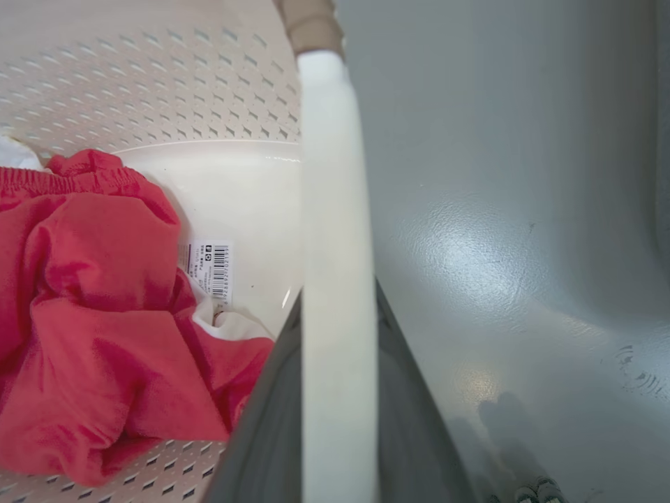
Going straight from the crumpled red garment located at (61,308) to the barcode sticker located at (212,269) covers 9.2 centimetres.
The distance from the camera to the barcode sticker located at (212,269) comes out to 22.6 centimetres.
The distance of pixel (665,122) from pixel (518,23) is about 9.8 centimetres.
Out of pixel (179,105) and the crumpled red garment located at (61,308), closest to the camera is the crumpled red garment located at (61,308).
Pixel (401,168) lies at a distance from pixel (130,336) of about 17.2 centimetres.
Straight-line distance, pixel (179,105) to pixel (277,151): 6.2 centimetres.
